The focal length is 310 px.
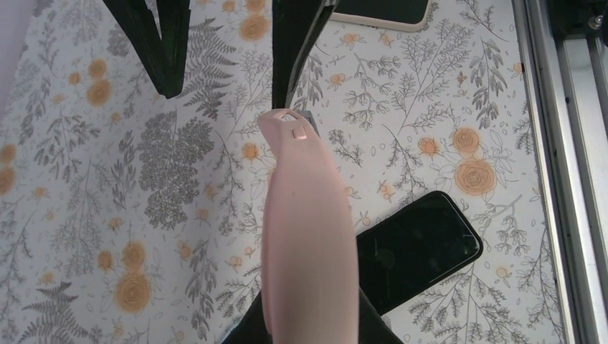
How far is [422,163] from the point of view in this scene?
1.095 ft

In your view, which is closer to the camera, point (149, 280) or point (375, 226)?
point (375, 226)

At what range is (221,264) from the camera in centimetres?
34.7

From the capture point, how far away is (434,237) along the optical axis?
0.999 feet

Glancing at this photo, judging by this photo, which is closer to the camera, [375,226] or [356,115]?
[375,226]

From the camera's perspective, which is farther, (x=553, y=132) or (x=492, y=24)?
(x=492, y=24)

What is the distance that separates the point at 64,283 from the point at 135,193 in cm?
13.7

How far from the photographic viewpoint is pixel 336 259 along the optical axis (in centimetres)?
7.0

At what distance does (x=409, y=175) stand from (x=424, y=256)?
0.08 meters

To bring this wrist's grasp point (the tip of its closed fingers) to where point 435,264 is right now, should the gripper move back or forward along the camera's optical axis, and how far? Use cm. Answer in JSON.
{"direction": "forward", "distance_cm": 20.3}

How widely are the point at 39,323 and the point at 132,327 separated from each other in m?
0.13

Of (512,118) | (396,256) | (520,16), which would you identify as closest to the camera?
(396,256)

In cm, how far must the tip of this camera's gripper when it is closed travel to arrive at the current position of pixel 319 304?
3.2

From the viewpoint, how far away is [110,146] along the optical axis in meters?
0.41

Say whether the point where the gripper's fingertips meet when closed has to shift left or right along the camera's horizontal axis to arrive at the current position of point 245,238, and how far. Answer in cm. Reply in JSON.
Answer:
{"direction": "left", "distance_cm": 6.9}

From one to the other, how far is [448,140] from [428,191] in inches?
2.42

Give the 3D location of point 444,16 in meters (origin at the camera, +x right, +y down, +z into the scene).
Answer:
(0.167, -0.186, 0.370)

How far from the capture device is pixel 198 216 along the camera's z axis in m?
0.36

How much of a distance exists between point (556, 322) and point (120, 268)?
0.46m

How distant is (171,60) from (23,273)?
1.312 feet

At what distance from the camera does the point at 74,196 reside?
0.40 metres

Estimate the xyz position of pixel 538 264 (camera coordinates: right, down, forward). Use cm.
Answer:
(22.3, 8.9, 29.3)

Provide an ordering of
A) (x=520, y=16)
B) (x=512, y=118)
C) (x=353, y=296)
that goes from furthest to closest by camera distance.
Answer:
(x=520, y=16)
(x=512, y=118)
(x=353, y=296)

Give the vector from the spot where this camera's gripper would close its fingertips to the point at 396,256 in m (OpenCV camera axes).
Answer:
(0.089, 0.050, 0.212)

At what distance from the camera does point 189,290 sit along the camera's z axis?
346 mm

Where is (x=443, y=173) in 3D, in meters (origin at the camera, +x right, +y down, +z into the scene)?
(0.146, 0.003, 0.327)

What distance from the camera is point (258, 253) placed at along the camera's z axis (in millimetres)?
342
